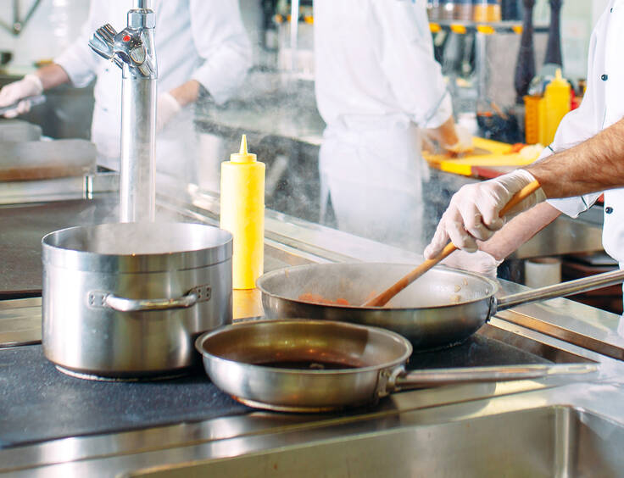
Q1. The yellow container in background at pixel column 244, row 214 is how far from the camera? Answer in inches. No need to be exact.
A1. 74

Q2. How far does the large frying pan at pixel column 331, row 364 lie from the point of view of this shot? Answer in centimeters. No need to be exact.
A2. 144

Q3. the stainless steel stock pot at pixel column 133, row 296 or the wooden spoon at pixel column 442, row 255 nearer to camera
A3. stainless steel stock pot

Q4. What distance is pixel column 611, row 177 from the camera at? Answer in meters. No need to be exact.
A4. 1.80

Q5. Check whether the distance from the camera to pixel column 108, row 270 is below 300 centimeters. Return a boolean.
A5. True

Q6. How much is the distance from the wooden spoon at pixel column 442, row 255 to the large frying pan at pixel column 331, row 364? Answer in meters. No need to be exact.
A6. 0.26

